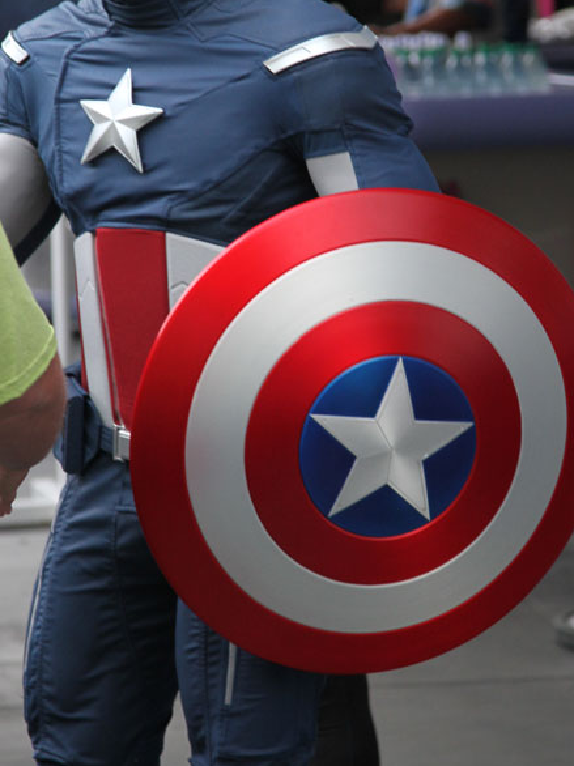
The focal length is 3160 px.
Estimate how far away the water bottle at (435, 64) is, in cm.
963.8
